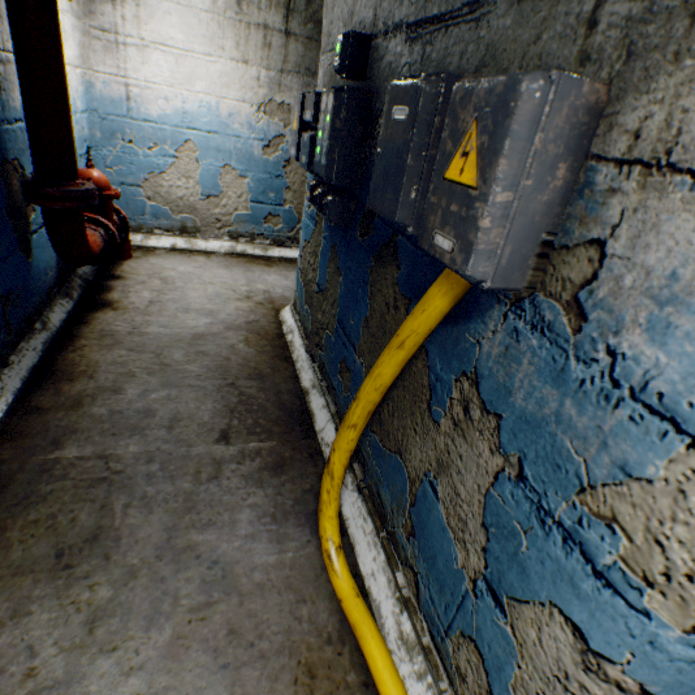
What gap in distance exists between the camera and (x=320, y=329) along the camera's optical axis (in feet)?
8.70

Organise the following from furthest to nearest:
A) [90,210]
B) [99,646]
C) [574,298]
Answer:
1. [90,210]
2. [99,646]
3. [574,298]

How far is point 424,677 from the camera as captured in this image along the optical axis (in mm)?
1292

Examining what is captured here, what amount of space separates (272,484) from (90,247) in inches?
80.8

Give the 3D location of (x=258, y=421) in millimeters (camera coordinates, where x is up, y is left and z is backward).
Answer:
(-422, 508, -2423)

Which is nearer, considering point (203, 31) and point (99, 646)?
point (99, 646)

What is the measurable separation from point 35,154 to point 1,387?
1293 millimetres

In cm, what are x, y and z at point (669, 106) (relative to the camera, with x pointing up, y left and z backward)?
(38, -50, -63)

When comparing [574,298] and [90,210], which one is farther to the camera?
[90,210]

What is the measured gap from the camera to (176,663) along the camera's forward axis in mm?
1342

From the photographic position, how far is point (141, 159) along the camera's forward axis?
171 inches

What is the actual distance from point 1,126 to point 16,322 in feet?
3.43

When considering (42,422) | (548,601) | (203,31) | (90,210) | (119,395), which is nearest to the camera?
(548,601)

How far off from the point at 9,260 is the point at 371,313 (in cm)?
208

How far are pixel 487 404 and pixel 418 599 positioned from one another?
0.80 meters

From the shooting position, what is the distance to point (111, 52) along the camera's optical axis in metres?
3.87

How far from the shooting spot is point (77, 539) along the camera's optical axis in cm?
165

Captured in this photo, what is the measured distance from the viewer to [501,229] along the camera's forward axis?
810 millimetres

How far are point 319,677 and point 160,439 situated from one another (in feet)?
4.38

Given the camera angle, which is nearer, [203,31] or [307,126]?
[307,126]

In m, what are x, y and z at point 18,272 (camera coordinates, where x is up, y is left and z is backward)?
(0.44, 1.91, -2.50)

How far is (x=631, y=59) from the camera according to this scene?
2.26 ft

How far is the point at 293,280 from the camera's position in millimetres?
4563
